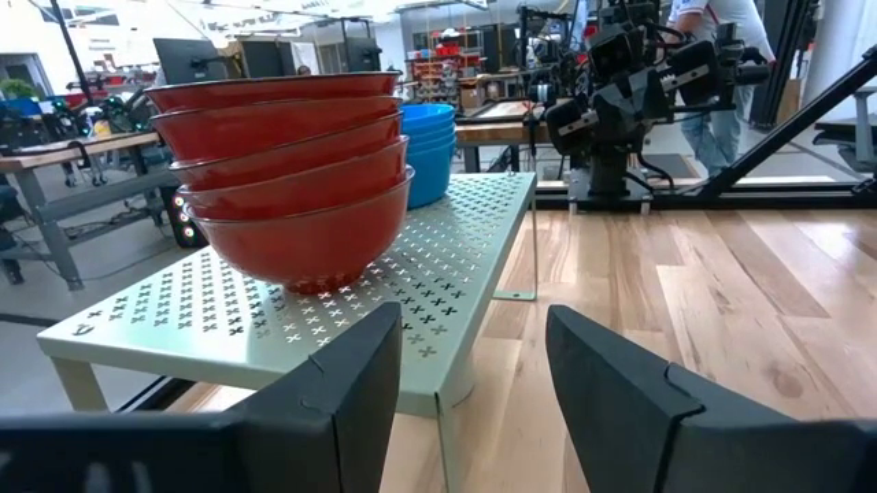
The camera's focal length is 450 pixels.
Am I to the right of the blue bowl seen at (430,159), meaning I should slide left? (yes/no)
Answer:
Yes
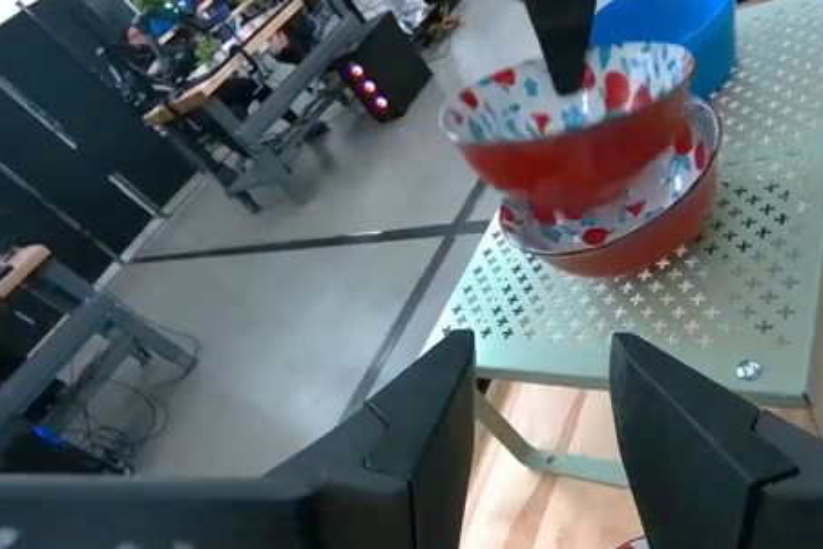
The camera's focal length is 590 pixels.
Am I to the right of the top floral bowl seen at (557,148), meaning I should slide left? (yes/no)
Answer:
No
